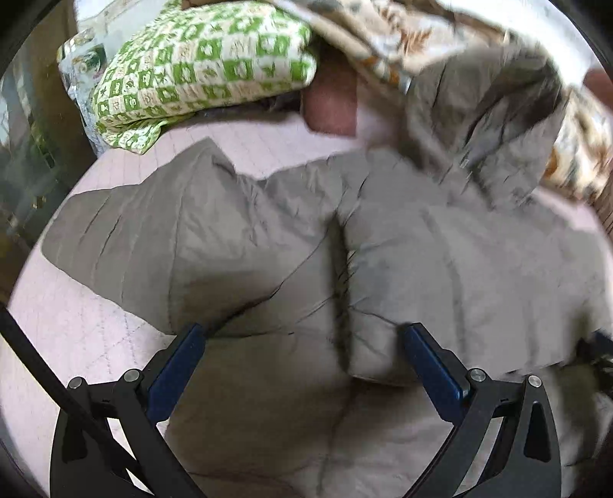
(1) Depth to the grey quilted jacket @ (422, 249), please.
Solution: 12.4 cm
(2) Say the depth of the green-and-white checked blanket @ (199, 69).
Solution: 23.8 cm
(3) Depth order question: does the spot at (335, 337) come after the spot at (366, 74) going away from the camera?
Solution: nope
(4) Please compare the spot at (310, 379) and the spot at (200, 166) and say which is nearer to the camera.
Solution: the spot at (310, 379)
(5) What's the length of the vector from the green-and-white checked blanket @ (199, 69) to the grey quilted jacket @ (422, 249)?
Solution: 36.5 cm
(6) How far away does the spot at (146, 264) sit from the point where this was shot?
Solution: 15.7 cm
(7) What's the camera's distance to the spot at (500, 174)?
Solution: 21.9 cm
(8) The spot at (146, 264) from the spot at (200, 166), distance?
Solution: 9.2 cm
